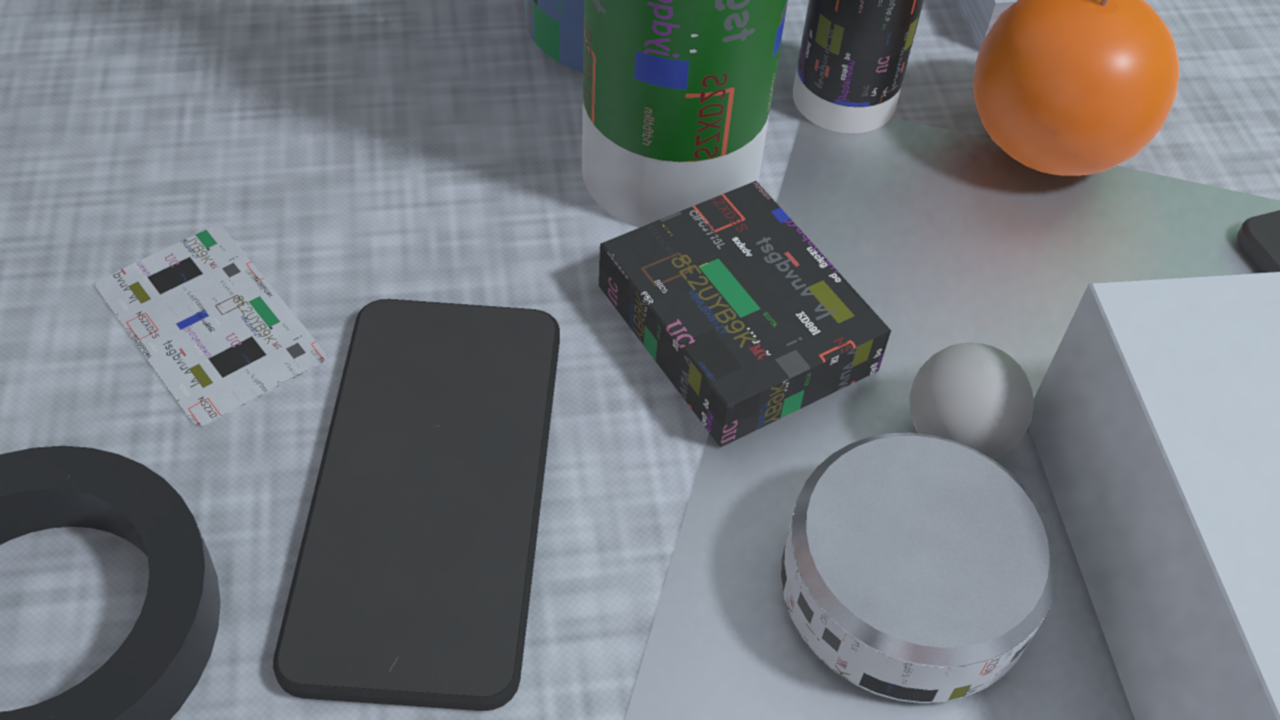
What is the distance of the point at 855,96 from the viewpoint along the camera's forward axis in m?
0.566

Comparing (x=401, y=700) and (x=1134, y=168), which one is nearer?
(x=401, y=700)

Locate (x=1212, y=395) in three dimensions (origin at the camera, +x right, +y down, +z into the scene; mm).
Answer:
(176, 11, 403)

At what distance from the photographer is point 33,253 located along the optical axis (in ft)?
1.700

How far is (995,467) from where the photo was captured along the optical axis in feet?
1.423

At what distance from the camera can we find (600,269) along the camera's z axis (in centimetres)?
51.1

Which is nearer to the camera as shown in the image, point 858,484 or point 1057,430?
point 858,484

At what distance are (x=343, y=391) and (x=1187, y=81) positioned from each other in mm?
416

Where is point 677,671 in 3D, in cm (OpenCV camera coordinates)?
(1.2, 10.0, 42.2)

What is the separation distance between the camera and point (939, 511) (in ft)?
1.385

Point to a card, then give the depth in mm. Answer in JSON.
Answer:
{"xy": [210, 324], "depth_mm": 499}

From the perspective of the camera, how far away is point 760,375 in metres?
0.464

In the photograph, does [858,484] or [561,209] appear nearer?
[858,484]

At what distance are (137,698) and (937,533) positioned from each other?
24.7cm

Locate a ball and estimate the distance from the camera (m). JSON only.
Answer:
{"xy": [973, 398], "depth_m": 0.446}

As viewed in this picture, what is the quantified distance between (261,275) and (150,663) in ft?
0.577

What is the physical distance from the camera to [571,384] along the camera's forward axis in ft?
1.611

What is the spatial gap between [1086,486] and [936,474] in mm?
54

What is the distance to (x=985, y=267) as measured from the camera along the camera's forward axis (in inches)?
21.14
